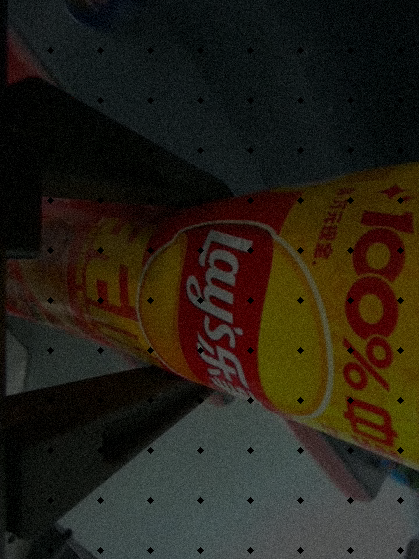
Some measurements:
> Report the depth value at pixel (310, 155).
532 mm.
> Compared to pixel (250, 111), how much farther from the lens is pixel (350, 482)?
217 mm.
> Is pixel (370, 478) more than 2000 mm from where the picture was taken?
No.
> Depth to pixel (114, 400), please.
87 mm.
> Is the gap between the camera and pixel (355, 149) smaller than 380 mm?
No.
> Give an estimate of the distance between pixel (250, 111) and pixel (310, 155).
121 mm.
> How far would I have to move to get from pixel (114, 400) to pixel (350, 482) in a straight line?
717 mm.
